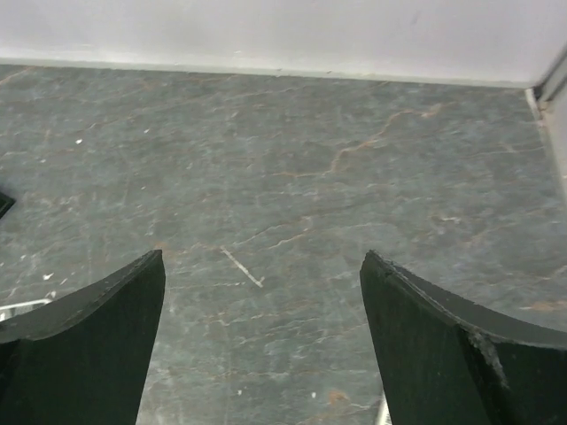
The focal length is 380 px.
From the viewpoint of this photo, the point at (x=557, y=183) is 48.3 centimeters away.
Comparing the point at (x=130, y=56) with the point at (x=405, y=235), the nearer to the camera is the point at (x=405, y=235).
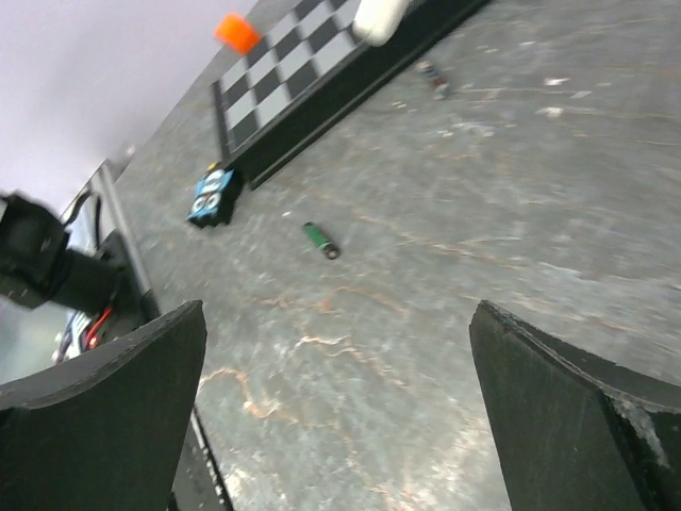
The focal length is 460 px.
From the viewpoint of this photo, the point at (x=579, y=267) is 23.8 centimeters away.
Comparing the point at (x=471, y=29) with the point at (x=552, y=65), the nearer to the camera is the point at (x=552, y=65).
